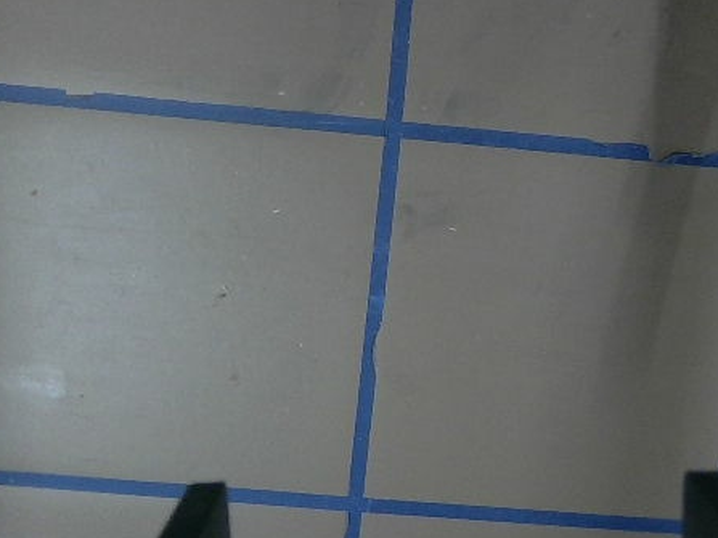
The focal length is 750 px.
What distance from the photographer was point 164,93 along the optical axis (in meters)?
0.43

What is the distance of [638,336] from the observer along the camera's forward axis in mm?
457

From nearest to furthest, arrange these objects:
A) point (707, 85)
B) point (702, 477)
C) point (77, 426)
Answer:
1. point (702, 477)
2. point (707, 85)
3. point (77, 426)

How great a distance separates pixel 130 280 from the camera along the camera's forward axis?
455mm

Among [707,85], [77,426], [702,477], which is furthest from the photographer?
[77,426]

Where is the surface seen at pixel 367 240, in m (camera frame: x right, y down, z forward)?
(0.005, -0.017, 0.447)

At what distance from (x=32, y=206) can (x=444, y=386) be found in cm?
26.9

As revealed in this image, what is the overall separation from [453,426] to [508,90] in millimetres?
210

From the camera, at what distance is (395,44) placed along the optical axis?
0.42m

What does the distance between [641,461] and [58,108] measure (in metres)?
0.42

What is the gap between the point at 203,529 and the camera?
13.2 cm

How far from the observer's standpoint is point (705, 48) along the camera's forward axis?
1.370 feet

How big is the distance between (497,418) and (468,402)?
0.02 meters

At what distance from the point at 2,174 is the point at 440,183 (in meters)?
0.26

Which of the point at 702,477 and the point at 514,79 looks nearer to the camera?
the point at 702,477

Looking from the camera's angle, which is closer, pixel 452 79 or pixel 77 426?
pixel 452 79

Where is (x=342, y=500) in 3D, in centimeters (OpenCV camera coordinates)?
(-1.0, 14.7, 48.5)

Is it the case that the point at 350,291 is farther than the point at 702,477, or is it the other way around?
the point at 350,291

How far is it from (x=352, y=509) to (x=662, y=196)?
27.5cm

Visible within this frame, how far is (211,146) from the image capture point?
0.44 metres

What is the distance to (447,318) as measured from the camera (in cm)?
45.7

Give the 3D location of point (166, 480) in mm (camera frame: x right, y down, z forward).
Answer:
(-121, 133, 484)

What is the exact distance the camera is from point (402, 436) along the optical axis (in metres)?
0.47
